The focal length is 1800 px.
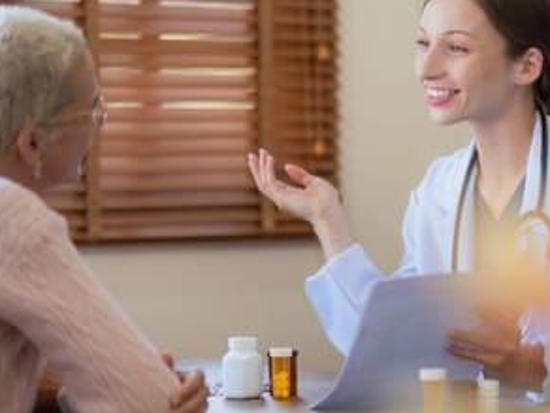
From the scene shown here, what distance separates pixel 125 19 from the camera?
4.59 m

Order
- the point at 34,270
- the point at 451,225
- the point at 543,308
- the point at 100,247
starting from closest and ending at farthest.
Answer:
the point at 543,308
the point at 34,270
the point at 451,225
the point at 100,247

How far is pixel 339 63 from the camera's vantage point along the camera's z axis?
4.95m

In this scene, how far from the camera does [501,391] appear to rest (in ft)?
8.40

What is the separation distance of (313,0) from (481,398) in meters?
2.71

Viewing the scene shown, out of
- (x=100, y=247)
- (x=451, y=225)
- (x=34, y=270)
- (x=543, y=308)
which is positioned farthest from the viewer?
(x=100, y=247)

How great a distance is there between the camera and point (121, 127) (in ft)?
15.1

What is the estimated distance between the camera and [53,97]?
2.44 m

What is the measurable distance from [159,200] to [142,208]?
0.05 metres

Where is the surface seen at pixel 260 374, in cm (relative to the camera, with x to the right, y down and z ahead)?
(-2, 26, 282)

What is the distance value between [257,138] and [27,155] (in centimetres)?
239

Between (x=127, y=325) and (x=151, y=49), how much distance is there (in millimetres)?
2394

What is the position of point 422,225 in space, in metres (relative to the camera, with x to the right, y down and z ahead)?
(0.24, 0.03, 2.91)

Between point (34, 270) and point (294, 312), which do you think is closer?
point (34, 270)

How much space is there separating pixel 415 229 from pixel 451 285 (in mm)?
577

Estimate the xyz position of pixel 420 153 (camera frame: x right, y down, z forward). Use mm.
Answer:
(410, -148, 5058)

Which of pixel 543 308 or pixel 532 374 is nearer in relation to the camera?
pixel 543 308

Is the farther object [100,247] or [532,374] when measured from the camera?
[100,247]

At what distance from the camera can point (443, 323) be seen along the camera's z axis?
2.40 metres

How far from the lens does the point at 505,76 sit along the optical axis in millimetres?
2821

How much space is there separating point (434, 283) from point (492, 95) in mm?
557

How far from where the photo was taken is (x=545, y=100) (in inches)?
112

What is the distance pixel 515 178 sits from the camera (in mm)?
2811
